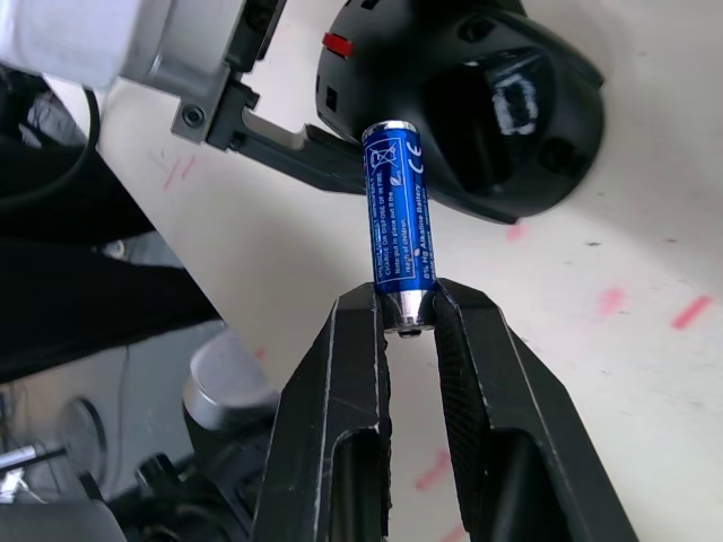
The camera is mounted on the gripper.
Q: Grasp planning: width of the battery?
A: To grasp the battery, the gripper must open about 1.4 cm.
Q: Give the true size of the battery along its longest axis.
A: The actual length of the battery is close to 5.0 cm.
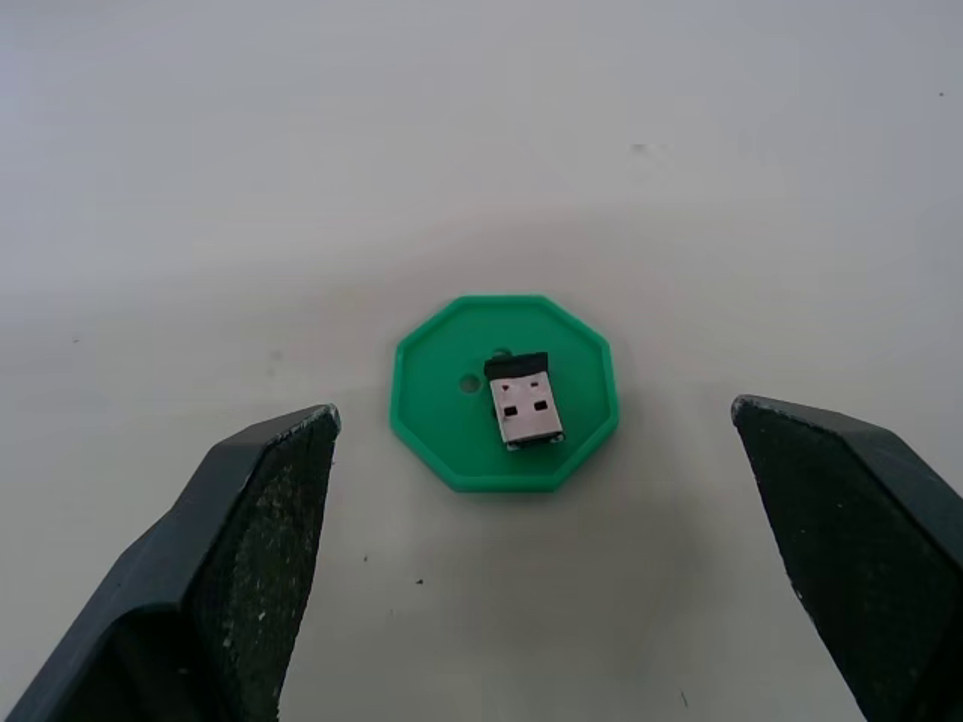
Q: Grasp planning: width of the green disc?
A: To grasp the green disc, the gripper must open about 4.6 cm.
